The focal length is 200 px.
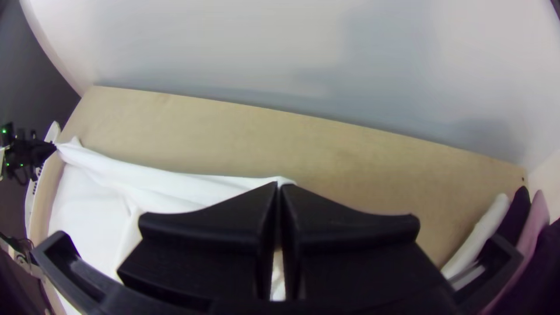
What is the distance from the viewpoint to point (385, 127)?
11.09 inches

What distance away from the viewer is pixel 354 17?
0.553 feet

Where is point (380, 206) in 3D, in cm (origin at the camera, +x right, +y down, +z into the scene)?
(9.2, 6.8, 16.1)

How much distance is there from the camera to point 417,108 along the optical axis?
23.0 cm

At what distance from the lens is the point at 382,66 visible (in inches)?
8.00

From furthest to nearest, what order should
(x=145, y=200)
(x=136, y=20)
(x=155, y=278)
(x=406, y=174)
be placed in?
(x=136, y=20) → (x=145, y=200) → (x=406, y=174) → (x=155, y=278)

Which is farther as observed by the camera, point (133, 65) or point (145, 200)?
point (133, 65)

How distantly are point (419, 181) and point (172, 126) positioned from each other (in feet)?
1.044

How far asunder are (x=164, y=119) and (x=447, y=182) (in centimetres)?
38.4

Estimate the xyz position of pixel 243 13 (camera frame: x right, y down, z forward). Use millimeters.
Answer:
(-43, -140, 201)

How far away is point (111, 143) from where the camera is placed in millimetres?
274

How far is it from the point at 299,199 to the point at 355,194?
127mm

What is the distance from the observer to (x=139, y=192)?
200mm

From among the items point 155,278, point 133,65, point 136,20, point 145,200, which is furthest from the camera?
point 133,65

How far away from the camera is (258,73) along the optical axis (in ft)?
0.911

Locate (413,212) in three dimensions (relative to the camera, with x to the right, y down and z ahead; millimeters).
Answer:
(127, 75, 150)

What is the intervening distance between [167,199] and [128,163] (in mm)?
107

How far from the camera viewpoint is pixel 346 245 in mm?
37

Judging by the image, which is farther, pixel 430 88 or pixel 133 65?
pixel 133 65

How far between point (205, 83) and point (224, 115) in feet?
0.381

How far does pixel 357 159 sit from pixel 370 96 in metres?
0.104

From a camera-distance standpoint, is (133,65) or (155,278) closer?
(155,278)

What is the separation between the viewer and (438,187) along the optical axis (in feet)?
0.509
